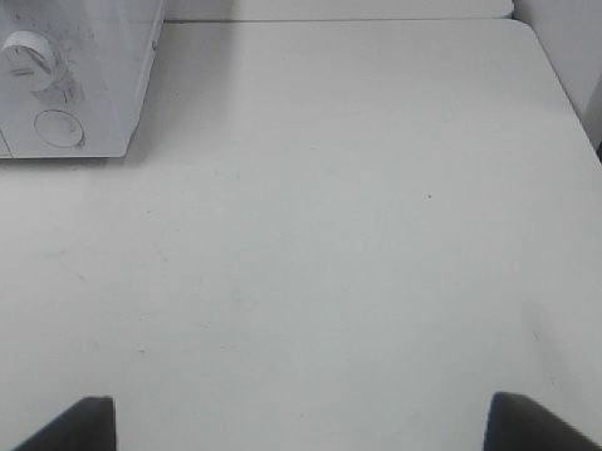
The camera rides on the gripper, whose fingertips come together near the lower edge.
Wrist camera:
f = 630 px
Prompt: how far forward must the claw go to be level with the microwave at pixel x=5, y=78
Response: 38 cm

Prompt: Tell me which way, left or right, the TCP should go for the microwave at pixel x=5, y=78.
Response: Left

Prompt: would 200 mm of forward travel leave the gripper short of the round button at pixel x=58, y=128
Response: Yes

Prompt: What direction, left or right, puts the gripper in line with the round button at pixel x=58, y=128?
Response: Left

